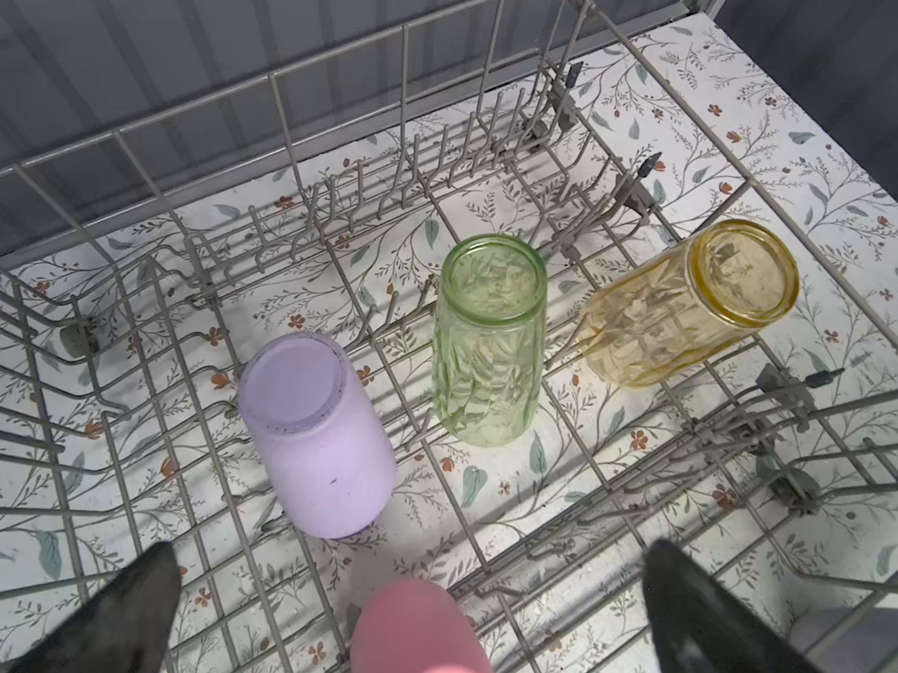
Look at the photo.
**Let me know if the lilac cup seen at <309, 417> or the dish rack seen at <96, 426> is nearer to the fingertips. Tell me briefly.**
The closer one is the lilac cup.

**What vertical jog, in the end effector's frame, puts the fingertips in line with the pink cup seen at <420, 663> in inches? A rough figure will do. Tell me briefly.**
Jog 6 in down.

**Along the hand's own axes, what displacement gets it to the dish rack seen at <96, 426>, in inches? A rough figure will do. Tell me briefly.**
Shift 10 in left, 7 in down and 10 in forward.

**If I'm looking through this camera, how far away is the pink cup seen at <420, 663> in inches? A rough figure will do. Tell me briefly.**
Depth: 9 in.

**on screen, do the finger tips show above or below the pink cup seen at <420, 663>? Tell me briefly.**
The finger tips appear above the pink cup seen at <420, 663> in the picture.

